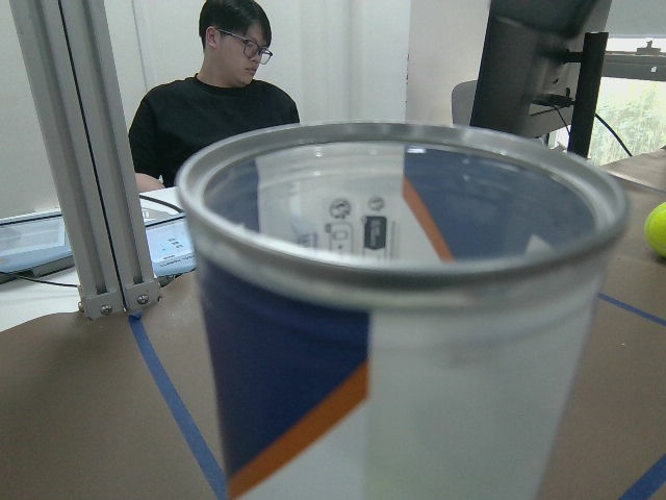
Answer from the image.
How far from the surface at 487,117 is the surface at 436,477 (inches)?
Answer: about 31.8 in
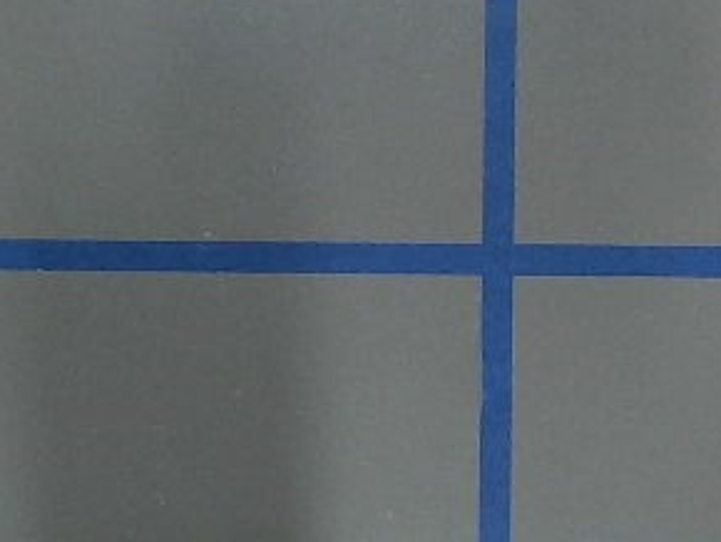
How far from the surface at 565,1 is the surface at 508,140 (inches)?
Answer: about 1.9 in
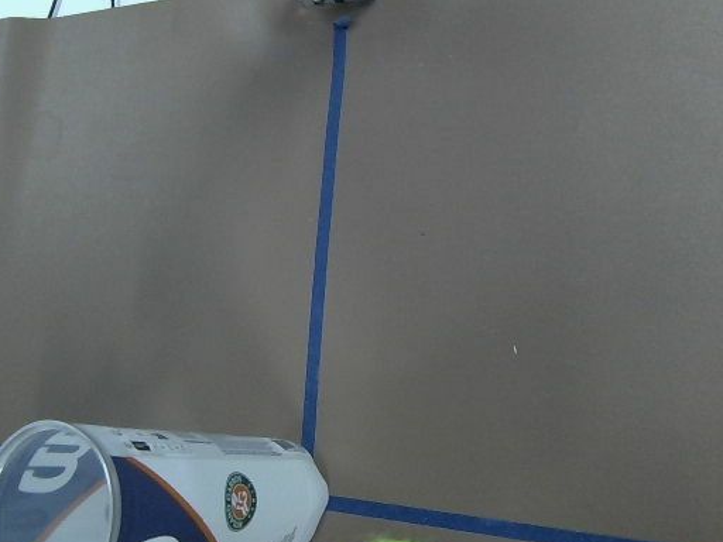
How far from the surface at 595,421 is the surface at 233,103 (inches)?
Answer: about 14.0 in
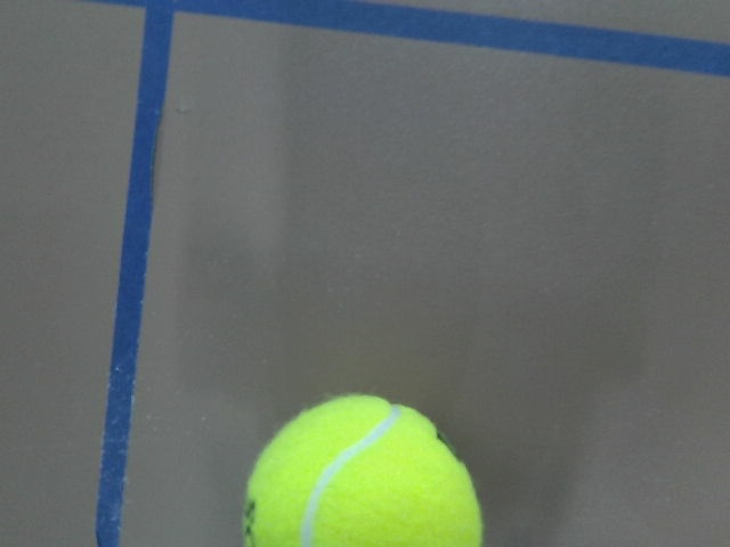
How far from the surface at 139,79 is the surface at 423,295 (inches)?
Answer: about 4.8 in
